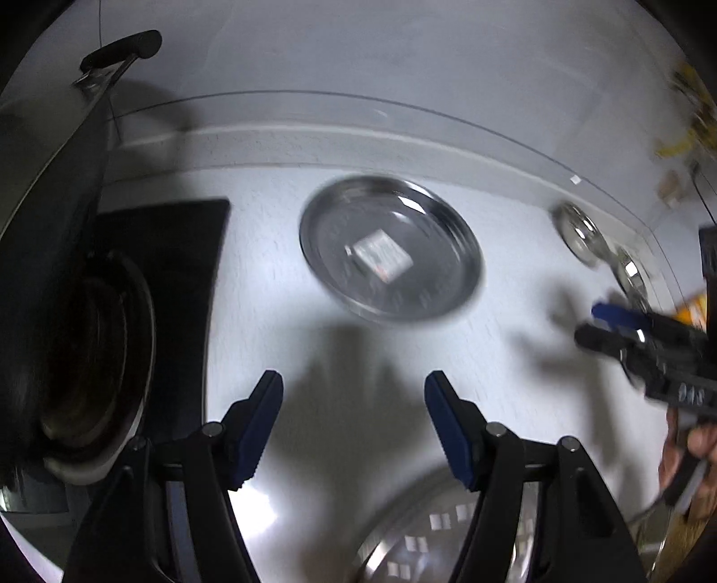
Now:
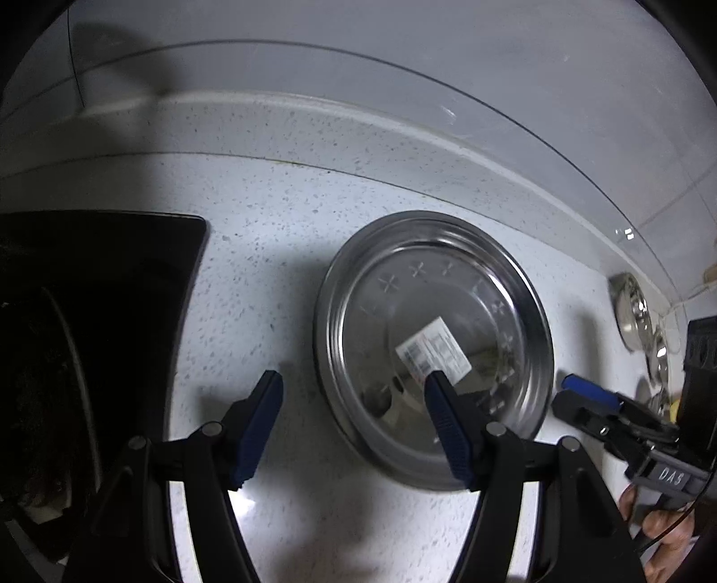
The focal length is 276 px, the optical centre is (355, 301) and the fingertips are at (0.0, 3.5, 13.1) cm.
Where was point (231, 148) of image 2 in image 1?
[235, 160]
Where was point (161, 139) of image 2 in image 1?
[186, 160]
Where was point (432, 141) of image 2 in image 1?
[362, 134]
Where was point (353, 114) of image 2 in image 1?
[309, 127]
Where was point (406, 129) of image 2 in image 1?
[344, 130]
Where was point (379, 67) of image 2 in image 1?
[319, 96]
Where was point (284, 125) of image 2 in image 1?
[268, 141]
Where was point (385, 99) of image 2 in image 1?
[326, 114]
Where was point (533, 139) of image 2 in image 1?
[429, 114]
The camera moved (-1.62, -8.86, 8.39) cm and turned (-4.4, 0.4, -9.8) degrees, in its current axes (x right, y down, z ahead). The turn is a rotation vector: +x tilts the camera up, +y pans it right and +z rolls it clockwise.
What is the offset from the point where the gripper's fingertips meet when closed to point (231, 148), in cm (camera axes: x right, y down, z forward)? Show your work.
In image 1: (235, 160)
Lens distortion: too large to triangulate
Estimated depth ~ 16.5 cm
Right of the camera ~ -9.1 cm
Down from the camera ~ -11.2 cm
Offset = (right, down, depth) - fingertips = (-9.1, -11.2, 16.5) - (0.0, 3.5, 13.1) = (-9.1, -14.7, 3.4) cm
Between the fingers? no
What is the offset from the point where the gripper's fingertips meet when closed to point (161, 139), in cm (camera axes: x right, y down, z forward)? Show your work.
In image 1: (186, 160)
Lens distortion: too large to triangulate
Estimated depth ~ 14.6 cm
Right of the camera ~ -15.1 cm
Down from the camera ~ -12.6 cm
Offset = (right, down, depth) - fingertips = (-15.1, -12.6, 14.6) - (0.0, 3.5, 13.1) = (-15.1, -16.1, 1.5) cm
Between the fingers? no
